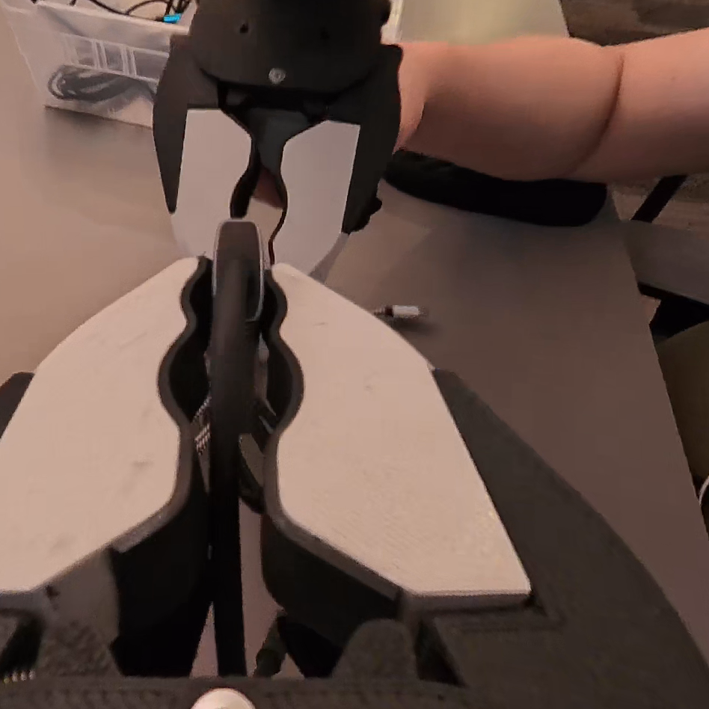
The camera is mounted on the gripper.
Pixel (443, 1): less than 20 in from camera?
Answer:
no
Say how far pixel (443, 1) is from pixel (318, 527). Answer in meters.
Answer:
0.709 m
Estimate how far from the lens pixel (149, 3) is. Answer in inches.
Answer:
21.6 in
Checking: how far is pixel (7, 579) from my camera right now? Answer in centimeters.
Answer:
6.1 cm
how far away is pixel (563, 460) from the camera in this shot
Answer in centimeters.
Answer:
40.1 cm
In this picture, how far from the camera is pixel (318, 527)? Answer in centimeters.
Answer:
7.3 cm
